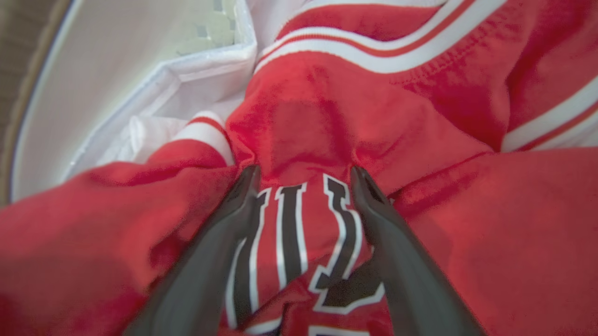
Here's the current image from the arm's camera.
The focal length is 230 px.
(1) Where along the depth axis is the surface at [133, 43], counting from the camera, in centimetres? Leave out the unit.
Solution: 21.4
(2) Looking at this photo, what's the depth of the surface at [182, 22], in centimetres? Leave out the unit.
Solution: 21.0
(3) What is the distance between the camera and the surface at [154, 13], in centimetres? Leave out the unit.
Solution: 20.9
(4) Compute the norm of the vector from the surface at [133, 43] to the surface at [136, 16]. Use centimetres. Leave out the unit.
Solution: 2.6
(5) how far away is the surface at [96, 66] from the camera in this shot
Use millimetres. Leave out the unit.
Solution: 219
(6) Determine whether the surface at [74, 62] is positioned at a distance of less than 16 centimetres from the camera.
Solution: no
